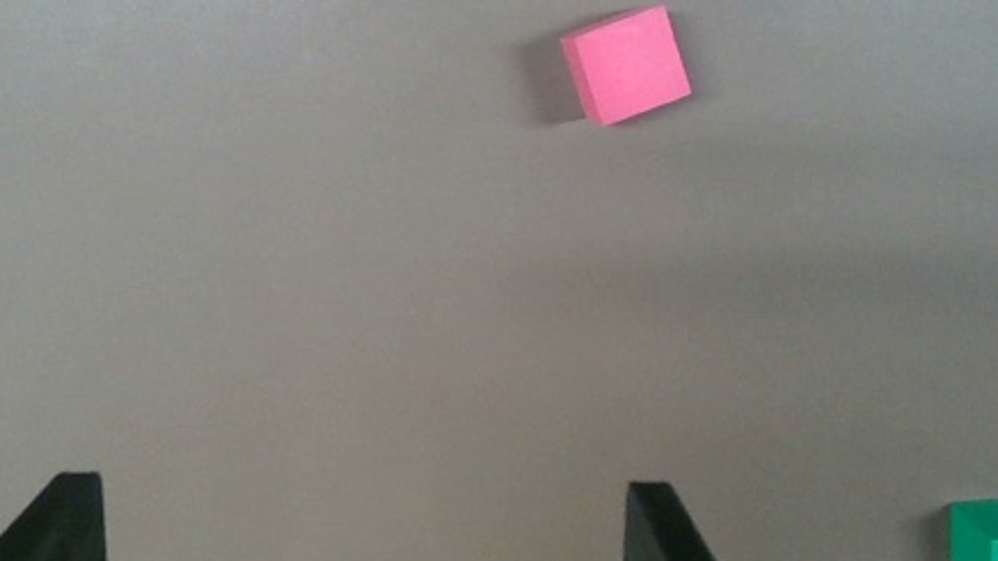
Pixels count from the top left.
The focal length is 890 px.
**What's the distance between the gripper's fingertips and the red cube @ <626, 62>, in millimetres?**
442 millimetres

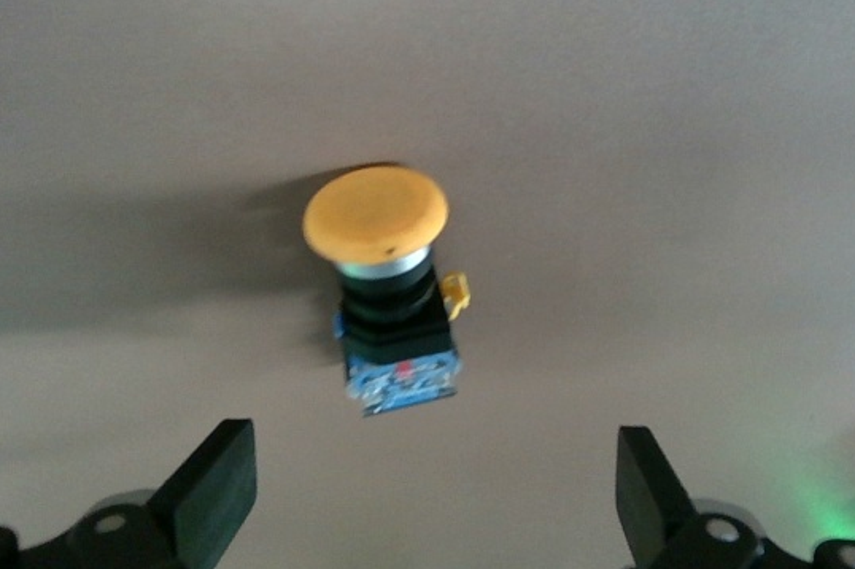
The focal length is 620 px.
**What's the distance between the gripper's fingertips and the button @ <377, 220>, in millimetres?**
66 millimetres

